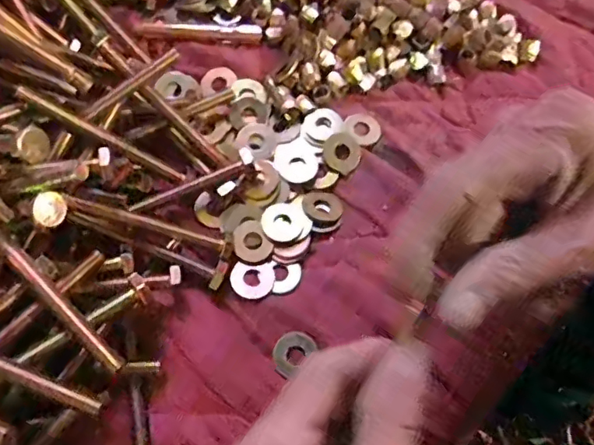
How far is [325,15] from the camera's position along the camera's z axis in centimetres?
36.5

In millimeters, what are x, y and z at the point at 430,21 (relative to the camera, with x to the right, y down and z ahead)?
(88, -133, 368)

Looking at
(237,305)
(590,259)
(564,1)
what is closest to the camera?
(590,259)

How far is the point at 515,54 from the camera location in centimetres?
37.4

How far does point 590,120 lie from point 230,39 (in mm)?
242

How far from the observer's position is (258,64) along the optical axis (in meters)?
0.37

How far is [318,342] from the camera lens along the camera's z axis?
30.7 cm

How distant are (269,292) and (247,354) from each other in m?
0.04

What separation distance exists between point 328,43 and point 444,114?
90 mm

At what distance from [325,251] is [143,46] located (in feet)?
0.63

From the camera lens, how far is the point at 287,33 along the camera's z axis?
37.2cm

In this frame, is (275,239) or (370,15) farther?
(370,15)

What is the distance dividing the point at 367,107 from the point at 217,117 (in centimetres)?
9.9

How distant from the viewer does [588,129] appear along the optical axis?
0.663 ft

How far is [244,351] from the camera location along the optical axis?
303mm

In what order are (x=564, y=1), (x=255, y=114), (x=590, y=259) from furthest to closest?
(x=564, y=1), (x=255, y=114), (x=590, y=259)

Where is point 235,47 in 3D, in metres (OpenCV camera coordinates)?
(-0.042, -0.118, 0.373)

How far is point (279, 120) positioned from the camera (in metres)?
0.36

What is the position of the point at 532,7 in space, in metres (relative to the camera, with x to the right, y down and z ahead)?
(0.166, -0.152, 0.394)

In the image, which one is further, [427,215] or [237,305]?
[237,305]

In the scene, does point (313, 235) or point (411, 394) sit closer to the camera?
point (411, 394)

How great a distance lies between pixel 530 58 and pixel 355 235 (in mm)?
175

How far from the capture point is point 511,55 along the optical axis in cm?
37.3
